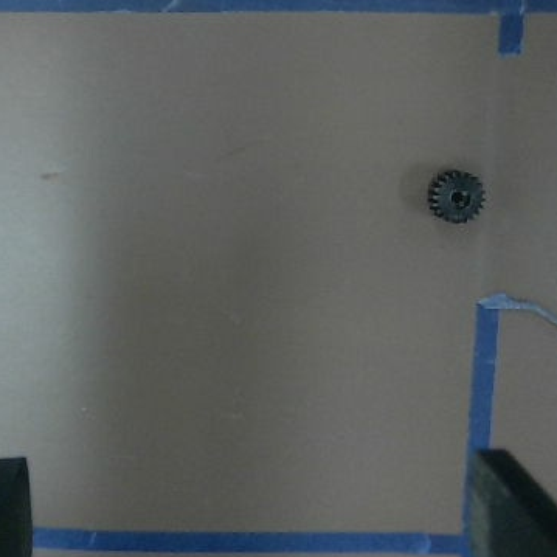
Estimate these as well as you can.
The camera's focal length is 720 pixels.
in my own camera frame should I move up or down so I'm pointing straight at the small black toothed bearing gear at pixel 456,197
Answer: up
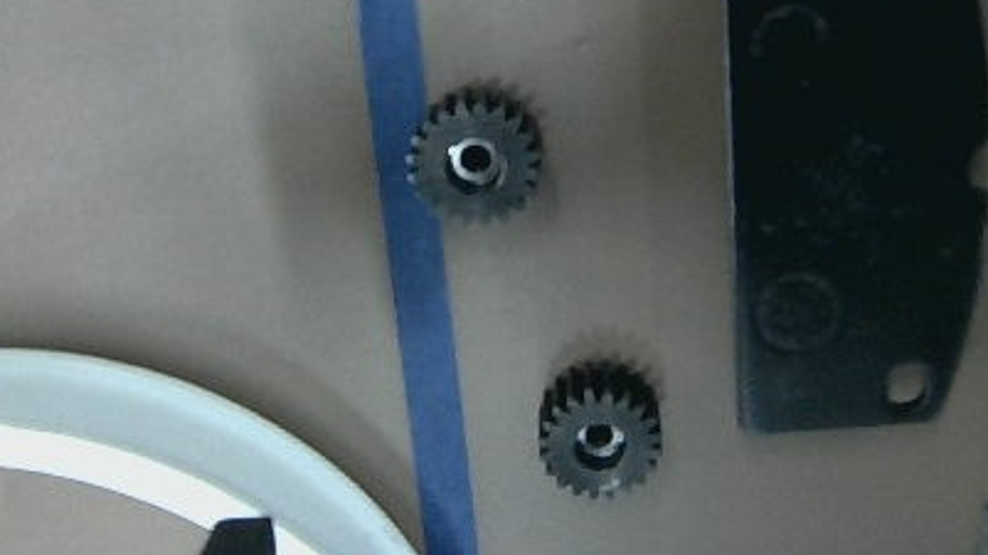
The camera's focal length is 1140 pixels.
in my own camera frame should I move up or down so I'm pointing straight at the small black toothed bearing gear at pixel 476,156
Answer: up
